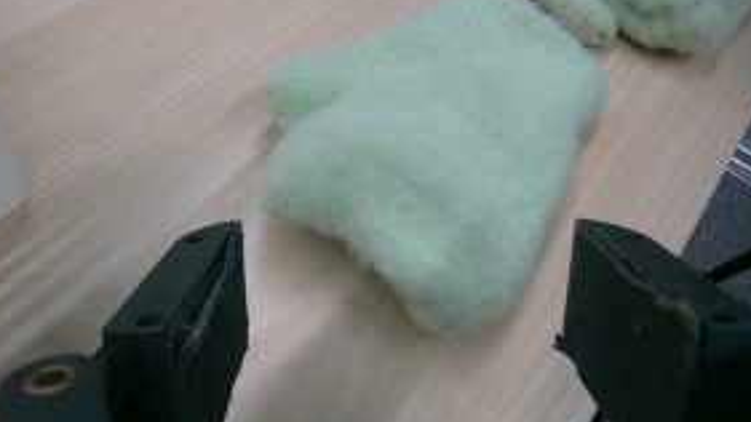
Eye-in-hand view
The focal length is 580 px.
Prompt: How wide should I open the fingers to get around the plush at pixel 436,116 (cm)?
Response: 7.9 centimetres

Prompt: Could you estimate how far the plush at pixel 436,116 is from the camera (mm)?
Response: 152 millimetres

